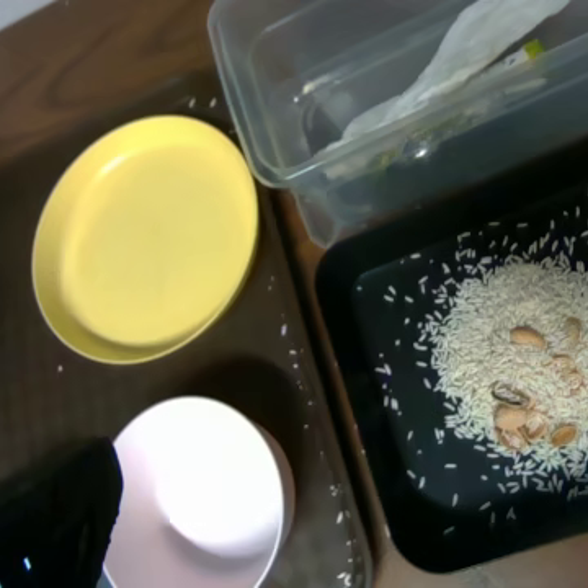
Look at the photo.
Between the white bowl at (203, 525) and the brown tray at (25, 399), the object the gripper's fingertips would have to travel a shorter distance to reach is the white bowl.
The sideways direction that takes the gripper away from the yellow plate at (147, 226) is right.
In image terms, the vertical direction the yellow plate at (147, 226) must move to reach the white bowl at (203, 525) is down.
